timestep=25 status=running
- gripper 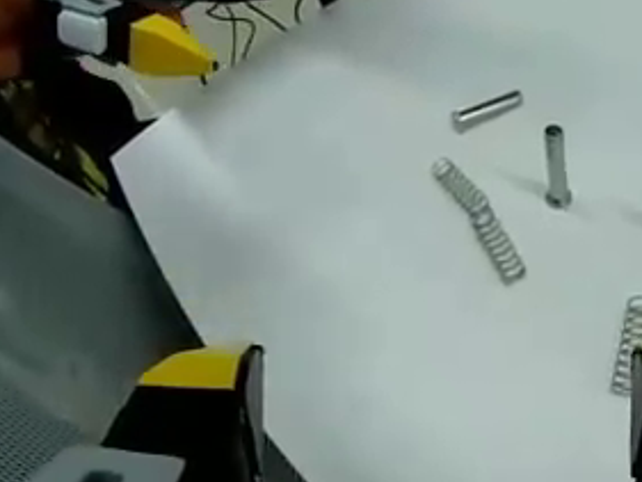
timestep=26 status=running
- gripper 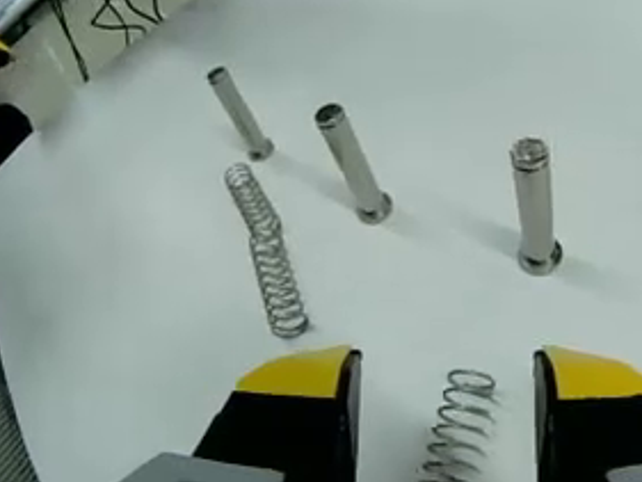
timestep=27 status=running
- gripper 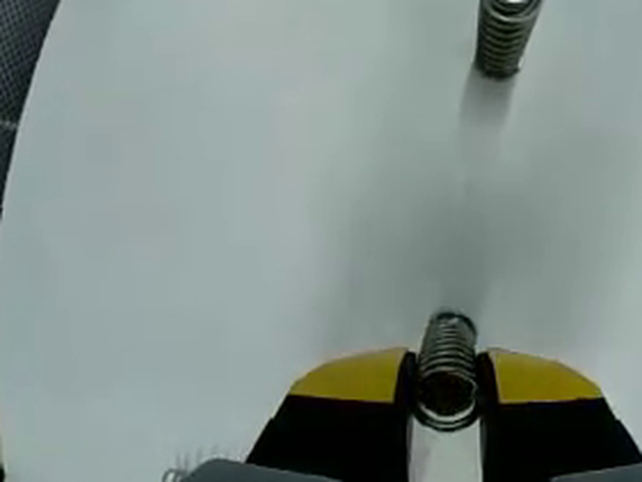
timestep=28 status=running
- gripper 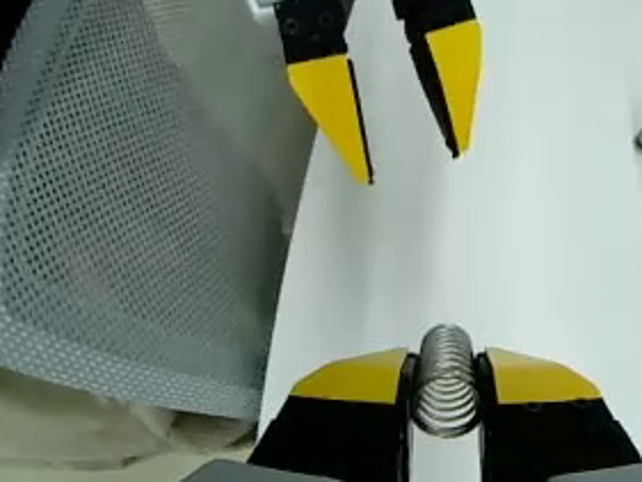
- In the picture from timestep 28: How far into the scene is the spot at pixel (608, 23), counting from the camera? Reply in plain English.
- Approximately 299mm.
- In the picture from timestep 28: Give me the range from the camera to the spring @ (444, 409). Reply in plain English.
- About 107mm.
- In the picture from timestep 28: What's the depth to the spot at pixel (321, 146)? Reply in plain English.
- 312mm.
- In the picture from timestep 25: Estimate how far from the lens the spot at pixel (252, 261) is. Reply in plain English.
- Roughly 354mm from the viewpoint.
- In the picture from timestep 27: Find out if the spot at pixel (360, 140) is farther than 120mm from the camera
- Yep
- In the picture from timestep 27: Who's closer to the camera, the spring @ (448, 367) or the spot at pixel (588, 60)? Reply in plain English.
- The spring @ (448, 367), it seems.
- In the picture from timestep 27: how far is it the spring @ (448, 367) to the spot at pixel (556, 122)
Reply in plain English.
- Close to 90mm.
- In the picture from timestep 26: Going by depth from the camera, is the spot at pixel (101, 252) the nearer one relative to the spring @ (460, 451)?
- Nope
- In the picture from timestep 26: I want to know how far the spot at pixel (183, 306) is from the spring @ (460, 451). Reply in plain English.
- That's roughly 145mm.
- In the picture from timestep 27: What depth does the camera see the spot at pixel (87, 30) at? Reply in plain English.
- I'd estimate 197mm.
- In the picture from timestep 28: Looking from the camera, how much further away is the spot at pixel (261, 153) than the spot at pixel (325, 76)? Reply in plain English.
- 176mm, approximately.
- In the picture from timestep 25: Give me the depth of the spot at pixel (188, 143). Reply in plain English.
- Maybe 508mm.
